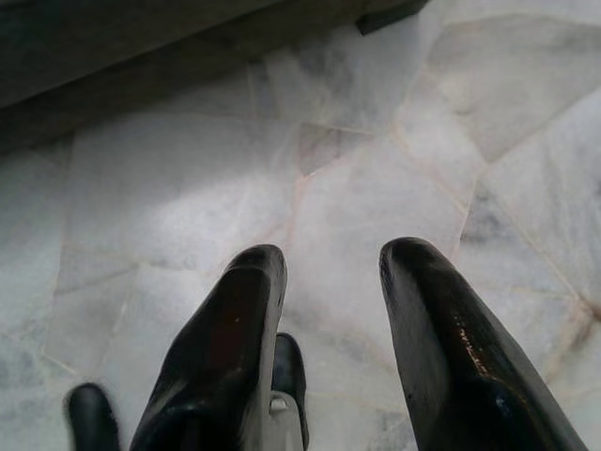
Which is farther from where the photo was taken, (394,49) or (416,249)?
(394,49)

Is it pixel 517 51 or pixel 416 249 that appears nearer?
pixel 416 249

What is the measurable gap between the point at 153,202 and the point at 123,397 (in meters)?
0.33

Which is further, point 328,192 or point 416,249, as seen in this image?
point 328,192

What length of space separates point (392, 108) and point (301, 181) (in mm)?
215

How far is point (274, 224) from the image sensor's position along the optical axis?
664 mm

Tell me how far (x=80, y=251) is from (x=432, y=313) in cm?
72.3

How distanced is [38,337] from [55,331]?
31 mm

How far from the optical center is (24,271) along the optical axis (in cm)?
66.0

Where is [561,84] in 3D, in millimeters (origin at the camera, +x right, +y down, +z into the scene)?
(493, -261, 720)

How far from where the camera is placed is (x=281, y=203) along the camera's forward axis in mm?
669

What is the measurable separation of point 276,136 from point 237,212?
0.504ft

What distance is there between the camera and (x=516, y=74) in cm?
71.9

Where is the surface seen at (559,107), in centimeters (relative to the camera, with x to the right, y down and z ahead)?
(48.1, -21.3, 70.8)

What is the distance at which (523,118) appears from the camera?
70.1 centimetres

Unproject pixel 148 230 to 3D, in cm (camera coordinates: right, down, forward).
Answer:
(-26.7, 1.5, 66.6)

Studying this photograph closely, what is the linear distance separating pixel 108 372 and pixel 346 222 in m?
0.47

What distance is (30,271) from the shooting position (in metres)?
0.66

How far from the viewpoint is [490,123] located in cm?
69.6

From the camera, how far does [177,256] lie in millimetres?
659

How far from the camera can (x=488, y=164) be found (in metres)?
0.68
